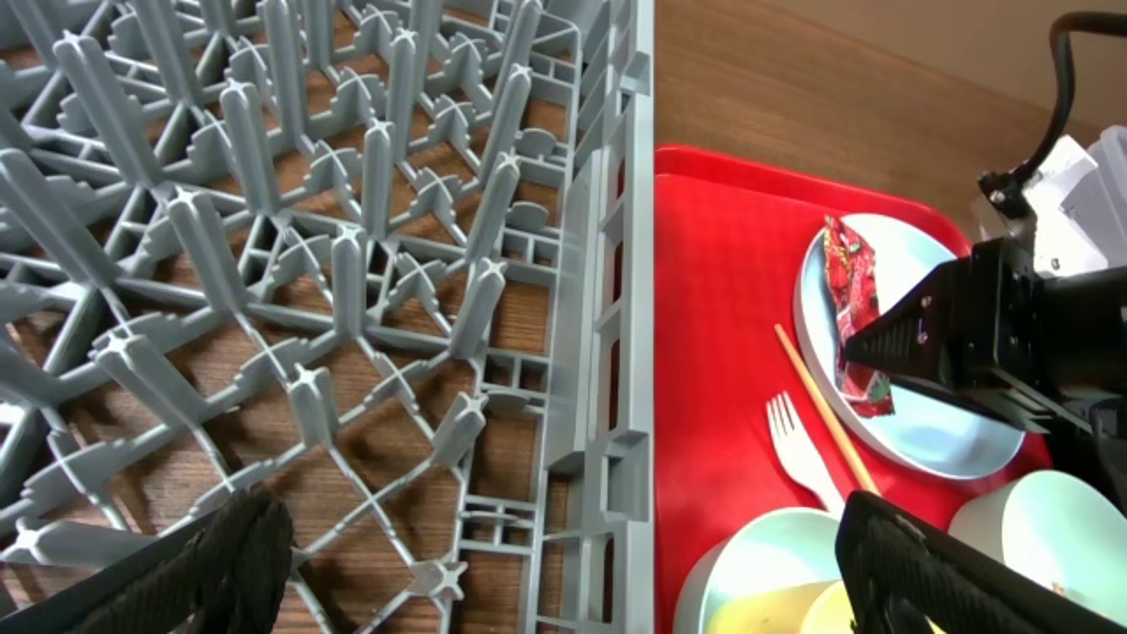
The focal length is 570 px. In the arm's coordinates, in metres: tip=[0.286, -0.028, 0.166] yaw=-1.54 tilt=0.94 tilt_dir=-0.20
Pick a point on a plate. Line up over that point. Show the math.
Plate: pixel (944, 441)
Going straight down, the gripper lands at: (446, 561)
Gap right in the picture ≈ 0.309 m
Gap up in the picture ≈ 0.080 m
Picture right, in the arm's axes = (cos(yaw), sin(yaw)) = (cos(-1.54), sin(-1.54)) = (0.031, -1.000)
Picture up, in the arm's axes = (-sin(yaw), cos(yaw)) = (1.000, 0.031)
Move = gap right * picture right + gap up * picture up = 0.309 * (0.031, -1.000) + 0.080 * (1.000, 0.031) = (0.090, -0.307) m
New position = tip + move = (0.286, -0.028) + (0.090, -0.307) = (0.376, -0.335) m
Length of the move = sqrt(0.090^2 + (-0.307)^2) = 0.320 m
Already lined up (within 0.02 m)? 0.320 >= 0.02, so no
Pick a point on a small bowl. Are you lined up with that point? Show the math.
Small bowl: pixel (1043, 525)
Going straight down, the gripper lands at: (446, 561)
Gap right in the picture ≈ 0.348 m
Gap up in the picture ≈ 0.028 m
Picture right, in the arm's axes = (cos(yaw), sin(yaw)) = (cos(-1.54), sin(-1.54)) = (0.031, -1.000)
Picture up, in the arm's axes = (-sin(yaw), cos(yaw)) = (1.000, 0.031)
Move = gap right * picture right + gap up * picture up = 0.348 * (0.031, -1.000) + 0.028 * (1.000, 0.031) = (0.039, -0.347) m
New position = tip + move = (0.286, -0.028) + (0.039, -0.347) = (0.325, -0.375) m
Length of the move = sqrt(0.039^2 + (-0.347)^2) = 0.349 m
Lined up (within 0.02 m)? 0.349 >= 0.02, so no
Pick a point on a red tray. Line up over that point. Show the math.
Red tray: pixel (742, 210)
Going straight down, the gripper lands at: (446, 561)
Gap right in the picture ≈ 0.182 m
Gap up in the picture ≈ 0.230 m
Picture right, in the arm's axes = (cos(yaw), sin(yaw)) = (cos(-1.54), sin(-1.54)) = (0.031, -1.000)
Picture up, in the arm's axes = (-sin(yaw), cos(yaw)) = (1.000, 0.031)
Move = gap right * picture right + gap up * picture up = 0.182 * (0.031, -1.000) + 0.230 * (1.000, 0.031) = (0.236, -0.175) m
New position = tip + move = (0.286, -0.028) + (0.236, -0.175) = (0.522, -0.203) m
Length of the move = sqrt(0.236^2 + (-0.175)^2) = 0.294 m
Already lined up (within 0.02 m)? 0.294 >= 0.02, so no
